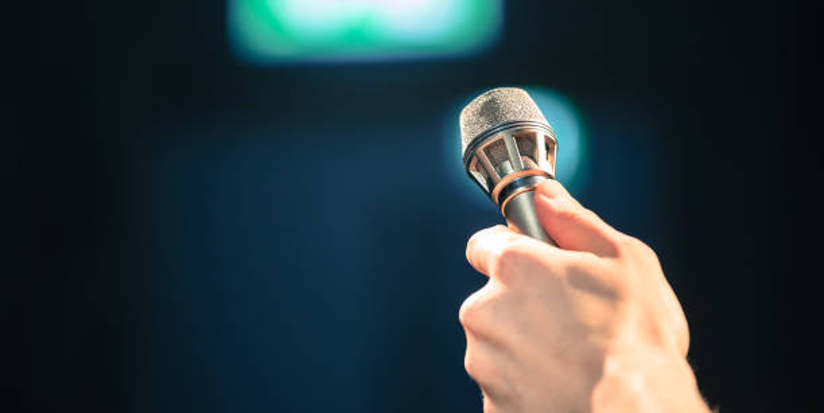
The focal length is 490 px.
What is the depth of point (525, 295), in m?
0.218
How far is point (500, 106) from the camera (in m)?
0.286
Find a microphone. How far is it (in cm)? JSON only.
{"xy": [509, 154], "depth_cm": 27.4}
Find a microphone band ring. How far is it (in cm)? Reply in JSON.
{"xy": [513, 179], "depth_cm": 26.1}
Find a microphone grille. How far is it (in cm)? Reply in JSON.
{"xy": [496, 112], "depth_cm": 28.6}
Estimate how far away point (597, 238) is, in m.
0.227
